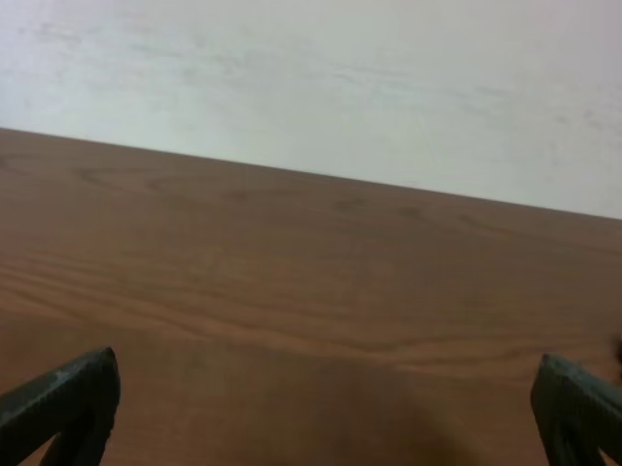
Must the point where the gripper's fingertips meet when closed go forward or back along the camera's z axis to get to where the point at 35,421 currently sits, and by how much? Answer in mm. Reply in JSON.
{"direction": "back", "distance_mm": 23}

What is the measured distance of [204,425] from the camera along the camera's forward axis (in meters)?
0.27

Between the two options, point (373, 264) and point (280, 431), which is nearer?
point (280, 431)

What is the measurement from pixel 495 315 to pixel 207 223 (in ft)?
1.02

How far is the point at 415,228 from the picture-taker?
0.51 m

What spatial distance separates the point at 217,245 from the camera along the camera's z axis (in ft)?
1.43

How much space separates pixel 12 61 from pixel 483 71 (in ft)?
2.08

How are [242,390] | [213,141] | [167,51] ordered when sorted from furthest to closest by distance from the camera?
1. [213,141]
2. [167,51]
3. [242,390]

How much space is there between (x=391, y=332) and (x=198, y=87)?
422 mm

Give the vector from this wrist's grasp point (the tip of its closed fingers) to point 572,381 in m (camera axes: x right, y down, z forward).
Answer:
(0.047, -0.006, -0.016)

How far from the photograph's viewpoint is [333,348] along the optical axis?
1.088 feet

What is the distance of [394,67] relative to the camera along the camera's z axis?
1.758ft

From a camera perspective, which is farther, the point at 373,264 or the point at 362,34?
the point at 362,34

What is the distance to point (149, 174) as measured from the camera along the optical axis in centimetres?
55.8

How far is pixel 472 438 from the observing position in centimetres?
27.6

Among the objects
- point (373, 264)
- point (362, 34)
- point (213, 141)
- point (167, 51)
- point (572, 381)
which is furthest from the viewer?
point (213, 141)

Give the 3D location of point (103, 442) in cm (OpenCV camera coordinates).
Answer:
(-4.5, 4.5, 9.2)

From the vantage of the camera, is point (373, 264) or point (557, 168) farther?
point (557, 168)

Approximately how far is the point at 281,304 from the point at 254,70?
339mm

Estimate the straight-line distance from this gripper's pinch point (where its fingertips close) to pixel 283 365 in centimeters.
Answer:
22.8

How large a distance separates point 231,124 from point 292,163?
0.10m

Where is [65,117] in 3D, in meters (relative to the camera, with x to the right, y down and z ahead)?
(-0.356, -0.169, 0.619)

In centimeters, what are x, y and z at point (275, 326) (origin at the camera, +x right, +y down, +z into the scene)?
(-2.9, 7.7, 34.6)

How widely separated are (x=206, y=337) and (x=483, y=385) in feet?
0.71

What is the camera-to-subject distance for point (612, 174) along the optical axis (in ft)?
1.88

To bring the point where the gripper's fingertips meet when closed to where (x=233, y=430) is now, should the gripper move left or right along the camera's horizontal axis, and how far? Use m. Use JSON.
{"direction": "left", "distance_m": 0.051}

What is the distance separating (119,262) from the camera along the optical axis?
15.61 inches
